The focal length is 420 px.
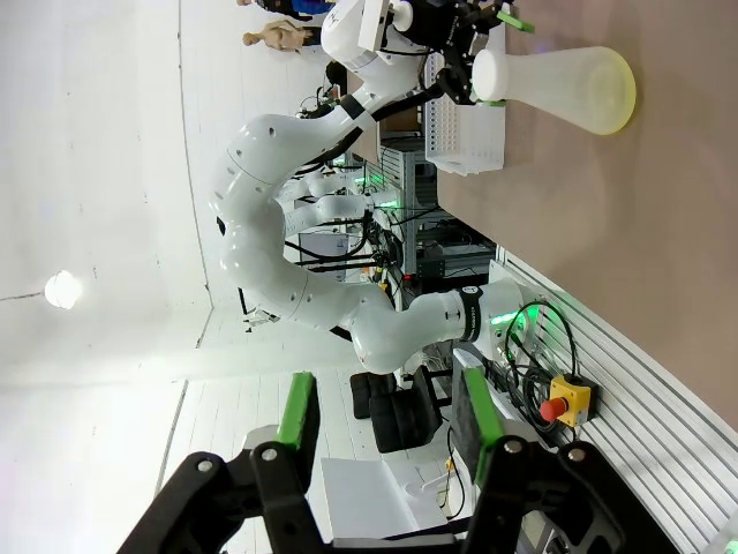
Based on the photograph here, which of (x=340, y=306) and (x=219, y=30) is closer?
(x=340, y=306)

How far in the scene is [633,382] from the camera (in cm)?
57.3

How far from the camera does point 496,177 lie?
70.2 cm

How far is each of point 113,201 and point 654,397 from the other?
14.948ft

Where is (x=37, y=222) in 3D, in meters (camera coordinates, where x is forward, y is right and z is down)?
(3.494, -3.660, -0.673)

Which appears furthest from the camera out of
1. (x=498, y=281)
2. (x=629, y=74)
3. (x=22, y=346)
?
(x=22, y=346)

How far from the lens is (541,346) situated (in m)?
0.853

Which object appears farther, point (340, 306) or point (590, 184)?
point (340, 306)

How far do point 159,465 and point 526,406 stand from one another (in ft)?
9.152

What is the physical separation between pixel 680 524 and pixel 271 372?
11.728ft

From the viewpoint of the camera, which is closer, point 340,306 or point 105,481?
point 340,306

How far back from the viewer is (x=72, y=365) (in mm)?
3495

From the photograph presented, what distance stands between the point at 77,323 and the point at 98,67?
288.9 cm

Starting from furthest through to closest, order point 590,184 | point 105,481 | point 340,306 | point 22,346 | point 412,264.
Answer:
point 22,346
point 105,481
point 412,264
point 340,306
point 590,184

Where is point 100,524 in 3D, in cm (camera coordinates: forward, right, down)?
(203.5, -181.1, 161.1)

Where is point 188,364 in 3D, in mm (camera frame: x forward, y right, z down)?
(3695, -1755, 771)

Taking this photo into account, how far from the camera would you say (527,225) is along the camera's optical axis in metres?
0.625

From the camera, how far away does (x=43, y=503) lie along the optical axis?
2.026 meters

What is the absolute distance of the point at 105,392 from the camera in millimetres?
3218

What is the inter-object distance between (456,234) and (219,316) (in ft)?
10.121

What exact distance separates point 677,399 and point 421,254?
68.43 inches

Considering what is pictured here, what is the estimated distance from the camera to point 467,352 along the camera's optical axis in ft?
3.818

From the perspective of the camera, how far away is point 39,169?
10.784ft
